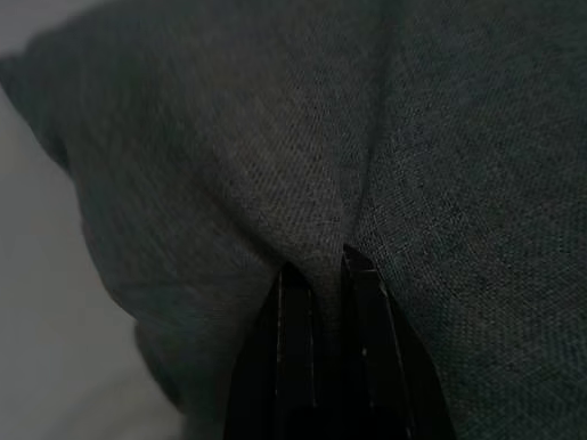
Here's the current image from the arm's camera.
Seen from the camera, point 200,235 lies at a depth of 4 in.
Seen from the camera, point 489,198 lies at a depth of 4 in.
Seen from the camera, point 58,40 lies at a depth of 5 in.
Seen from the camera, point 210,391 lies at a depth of 4 in.
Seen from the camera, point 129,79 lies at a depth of 5 in.
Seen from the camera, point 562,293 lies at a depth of 4 in.
